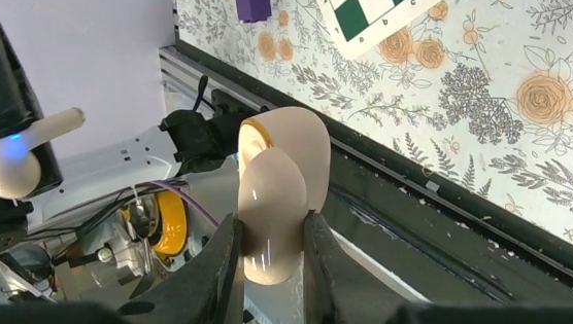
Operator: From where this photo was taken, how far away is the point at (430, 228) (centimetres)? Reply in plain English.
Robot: The camera is 48.7cm from the point at (430, 228).
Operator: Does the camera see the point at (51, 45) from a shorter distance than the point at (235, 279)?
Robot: No.
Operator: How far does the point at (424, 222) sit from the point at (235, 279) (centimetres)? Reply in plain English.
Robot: 40.6cm or so.
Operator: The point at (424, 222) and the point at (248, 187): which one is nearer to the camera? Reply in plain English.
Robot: Pretty sure it's the point at (248, 187).
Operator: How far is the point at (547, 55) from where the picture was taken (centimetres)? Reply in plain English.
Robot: The camera is 33.9cm from the point at (547, 55).
